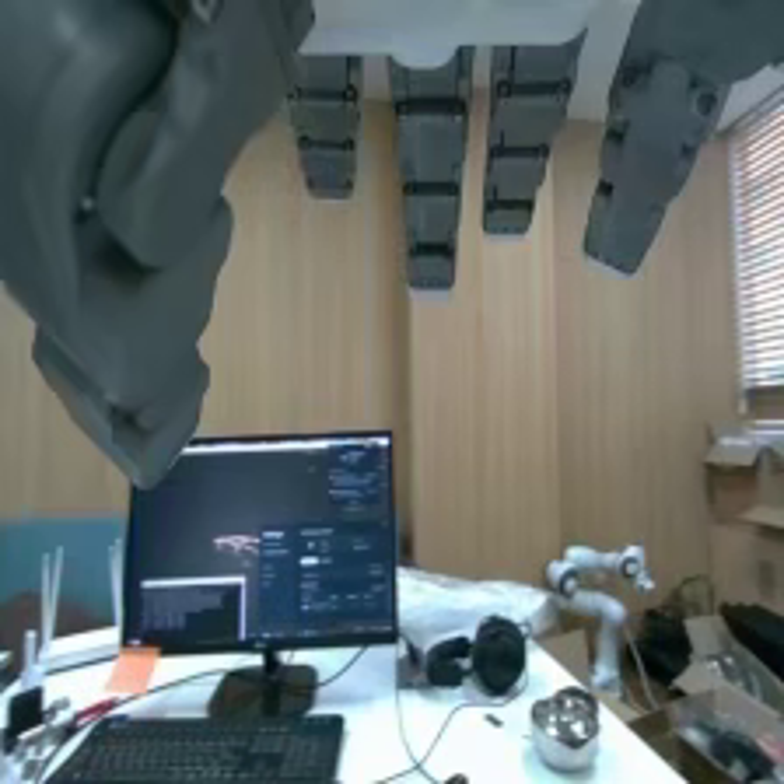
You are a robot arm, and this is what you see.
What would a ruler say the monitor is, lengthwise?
550 millimeters
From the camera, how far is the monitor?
983 millimeters
